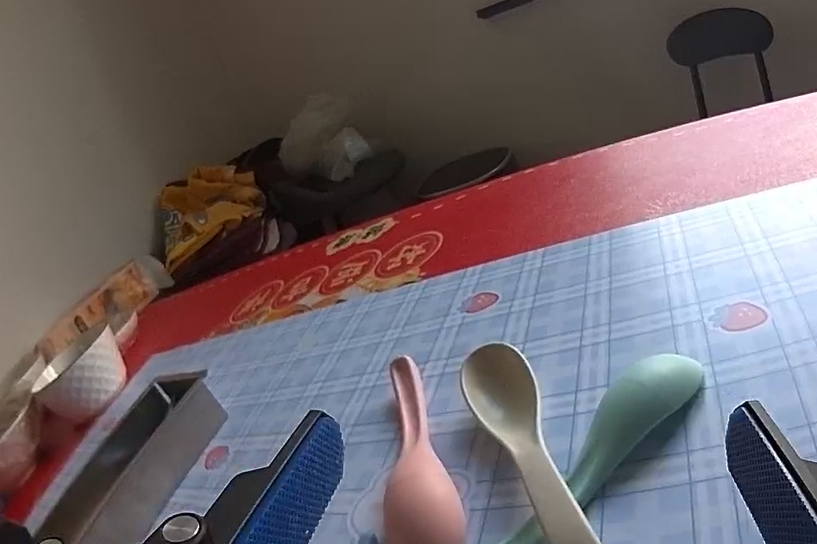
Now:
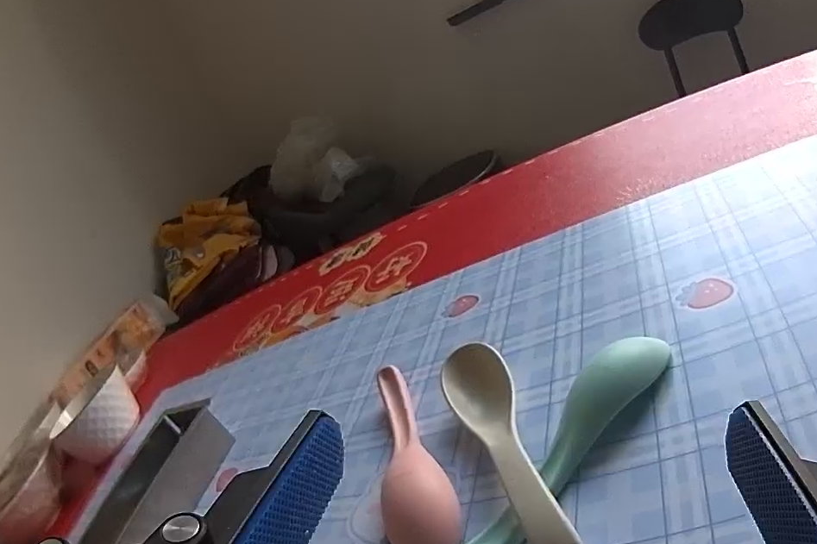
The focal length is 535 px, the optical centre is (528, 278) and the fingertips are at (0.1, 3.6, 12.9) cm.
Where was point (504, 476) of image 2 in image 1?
[530, 486]
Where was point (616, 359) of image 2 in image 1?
[649, 375]
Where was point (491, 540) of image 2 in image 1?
out of view
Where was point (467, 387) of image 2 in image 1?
[488, 388]
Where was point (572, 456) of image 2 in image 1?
[600, 471]
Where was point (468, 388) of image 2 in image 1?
[489, 389]
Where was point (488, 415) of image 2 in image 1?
[511, 419]
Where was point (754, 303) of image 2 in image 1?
[788, 331]
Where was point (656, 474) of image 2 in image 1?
[686, 496]
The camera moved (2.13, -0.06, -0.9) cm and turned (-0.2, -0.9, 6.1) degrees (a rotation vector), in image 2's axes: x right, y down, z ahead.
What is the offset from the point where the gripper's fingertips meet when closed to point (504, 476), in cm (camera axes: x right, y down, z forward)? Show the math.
Match in image 1: (530, 486)
Lens distortion: small
Corrected for the turn = (530, 486) rotated by (0.2, 0.9, -6.1) degrees = (560, 482)
Disparity in x = 560 − 504 = 56 px
Pixels from centre = 560 − 528 = 32 px
Depth = (focal length × move right − pixels from centre × move ahead) ÷ disparity = (535 × 2.13 − 32 × (-0.9)) ÷ 56 = (1139.55 − (-28.8)) ÷ 56 = 1168.35 ÷ 56 = 20.9 cm
Right of the camera ≈ -1.0 cm
Down from the camera ≈ 8.2 cm
From the fingertips = (right, down, depth) − fingertips = (-1.0, 8.2, 20.9) − (0.1, 3.6, 12.9) = (-1.1, 4.6, 8.0) cm
Between the fingers? no
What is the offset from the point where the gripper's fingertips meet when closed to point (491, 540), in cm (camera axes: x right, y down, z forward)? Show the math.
Match in image 1: out of view, so can't triangulate
Depth by eye ≈ 18.7 cm
Right of the camera ≈ -1.4 cm
Down from the camera ≈ 10.1 cm
From the fingertips = (right, down, depth) − fingertips = (-1.4, 10.1, 18.7) − (0.1, 3.6, 12.9) = (-1.5, 6.5, 5.8) cm
Between the fingers? no
